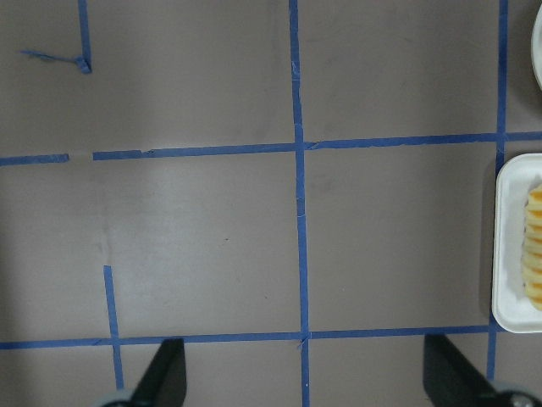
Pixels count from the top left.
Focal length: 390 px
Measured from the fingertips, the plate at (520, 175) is 43.0 centimeters away.
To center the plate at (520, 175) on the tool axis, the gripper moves 28.5 centimeters right and 6.2 centimeters up.
